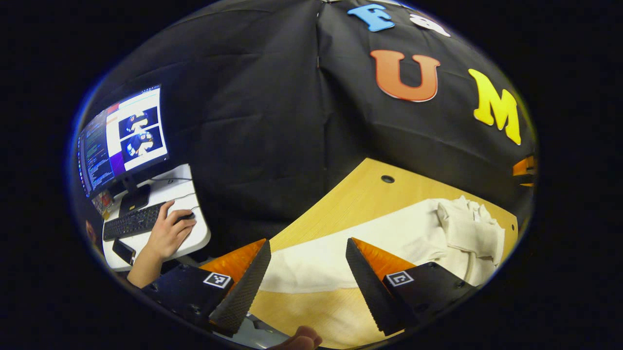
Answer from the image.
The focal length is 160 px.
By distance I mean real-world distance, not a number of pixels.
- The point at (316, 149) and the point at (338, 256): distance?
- 0.666 meters.
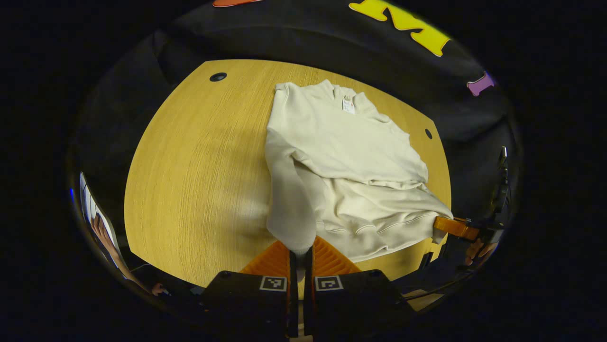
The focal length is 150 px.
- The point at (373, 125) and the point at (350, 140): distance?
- 0.070 meters.
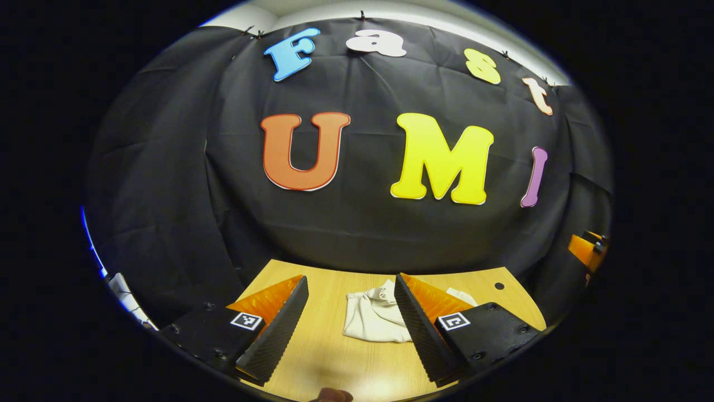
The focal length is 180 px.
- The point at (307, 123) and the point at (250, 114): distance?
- 0.149 meters.
